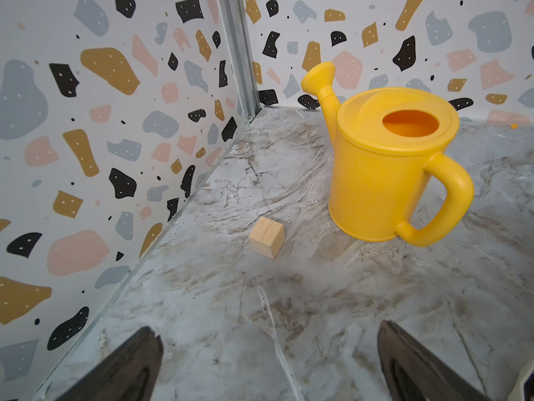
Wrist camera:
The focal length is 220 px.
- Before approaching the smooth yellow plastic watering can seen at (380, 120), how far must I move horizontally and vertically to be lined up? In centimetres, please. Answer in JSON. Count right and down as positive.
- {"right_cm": 10, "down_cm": -7}
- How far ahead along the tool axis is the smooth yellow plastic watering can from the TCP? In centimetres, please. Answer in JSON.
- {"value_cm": 14}
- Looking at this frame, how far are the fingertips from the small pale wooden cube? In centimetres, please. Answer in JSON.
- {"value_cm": 15}
